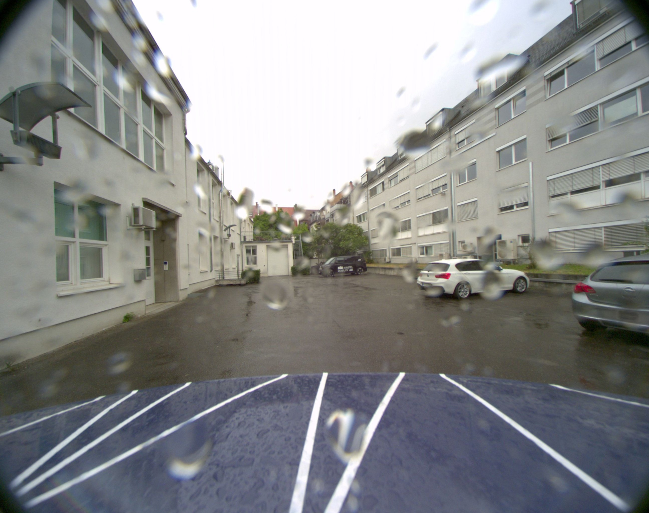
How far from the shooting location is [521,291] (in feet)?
28.5

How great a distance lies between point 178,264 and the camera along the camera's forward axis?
9.22 meters

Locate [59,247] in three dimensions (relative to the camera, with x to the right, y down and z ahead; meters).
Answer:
(-5.48, -0.24, 4.69)

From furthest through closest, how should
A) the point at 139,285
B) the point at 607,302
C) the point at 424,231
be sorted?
the point at 424,231 > the point at 139,285 > the point at 607,302

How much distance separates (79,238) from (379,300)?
893 centimetres

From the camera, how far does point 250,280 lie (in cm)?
1609

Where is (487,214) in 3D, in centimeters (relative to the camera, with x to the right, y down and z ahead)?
(1203, -330, 1698)

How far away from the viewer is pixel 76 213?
531cm

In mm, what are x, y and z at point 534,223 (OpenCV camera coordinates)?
(12826, -2187, 13972)

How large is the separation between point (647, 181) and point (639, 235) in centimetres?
235

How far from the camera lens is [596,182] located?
37.8 ft

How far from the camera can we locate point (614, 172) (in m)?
10.9

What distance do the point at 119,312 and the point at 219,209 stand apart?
12726mm

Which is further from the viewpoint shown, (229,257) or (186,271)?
(229,257)

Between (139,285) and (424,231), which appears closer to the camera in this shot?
(139,285)

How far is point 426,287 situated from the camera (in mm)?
8681

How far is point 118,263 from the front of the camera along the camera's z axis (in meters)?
5.89

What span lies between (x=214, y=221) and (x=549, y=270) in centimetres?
1915

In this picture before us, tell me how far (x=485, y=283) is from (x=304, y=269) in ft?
60.3

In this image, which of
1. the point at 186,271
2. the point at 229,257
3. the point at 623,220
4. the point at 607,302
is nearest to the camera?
the point at 607,302

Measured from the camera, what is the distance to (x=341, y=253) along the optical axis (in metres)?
35.0

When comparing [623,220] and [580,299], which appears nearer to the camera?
[580,299]

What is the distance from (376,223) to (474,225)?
1572 centimetres
